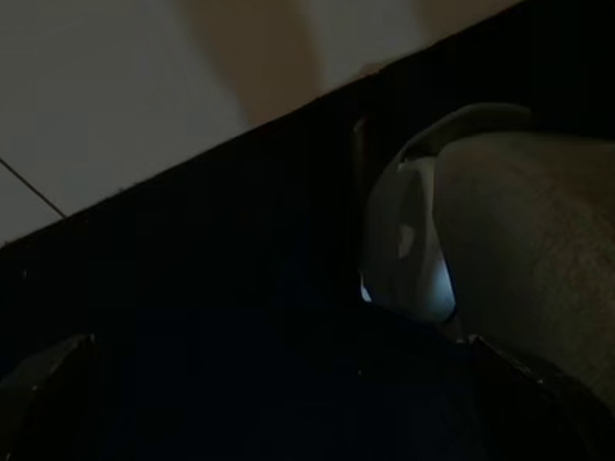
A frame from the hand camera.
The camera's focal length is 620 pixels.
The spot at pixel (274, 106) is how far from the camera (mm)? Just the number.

571

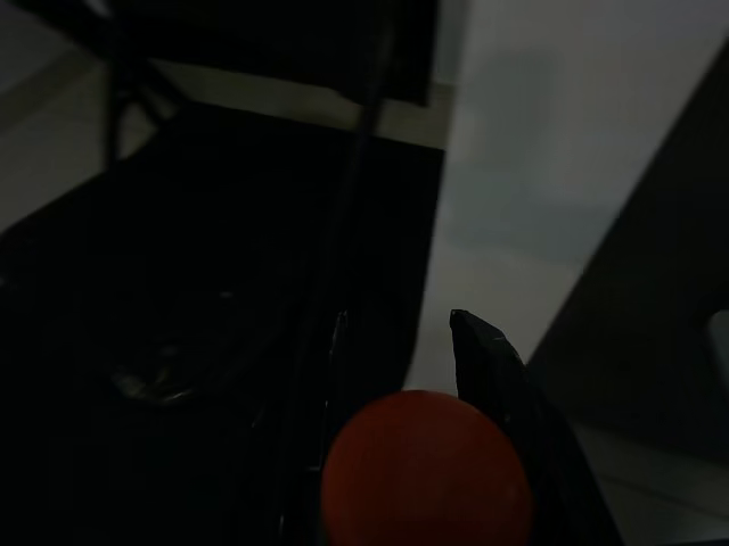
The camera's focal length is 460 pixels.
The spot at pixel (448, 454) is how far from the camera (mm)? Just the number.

64

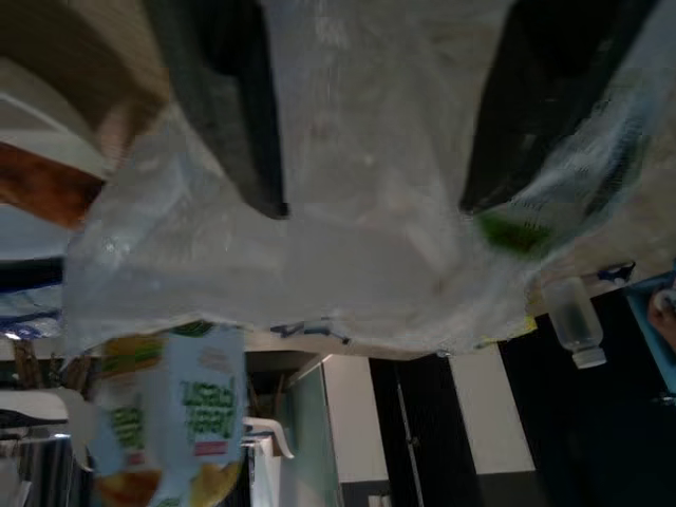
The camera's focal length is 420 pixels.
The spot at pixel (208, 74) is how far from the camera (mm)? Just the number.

63

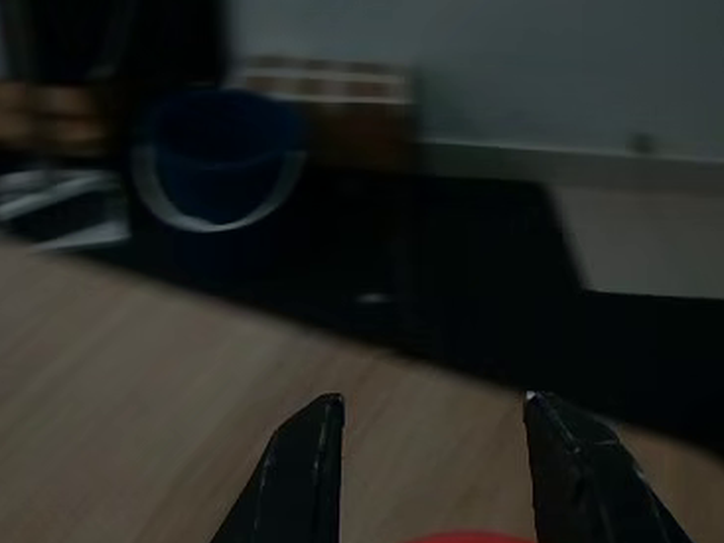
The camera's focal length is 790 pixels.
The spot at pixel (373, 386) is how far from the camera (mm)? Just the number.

292

